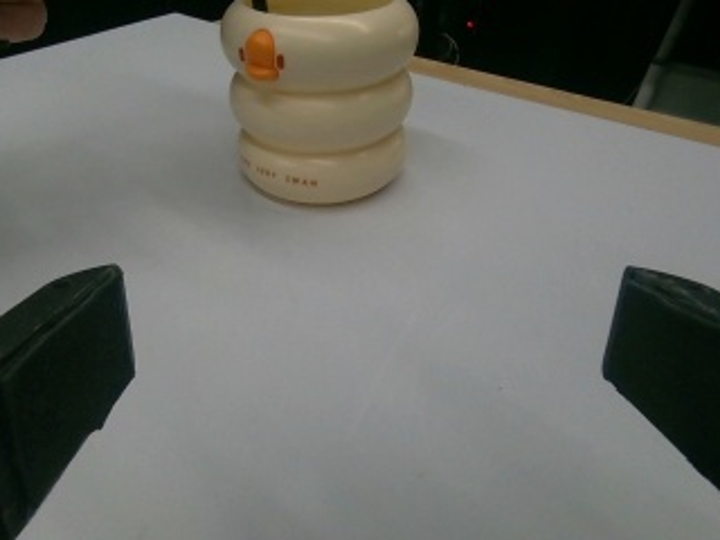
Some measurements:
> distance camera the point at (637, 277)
Estimated at 85 mm.
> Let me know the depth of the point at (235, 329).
Approximately 206 mm.
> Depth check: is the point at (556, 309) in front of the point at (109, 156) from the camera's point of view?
yes
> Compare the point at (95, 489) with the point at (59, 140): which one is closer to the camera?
That would be the point at (95, 489).
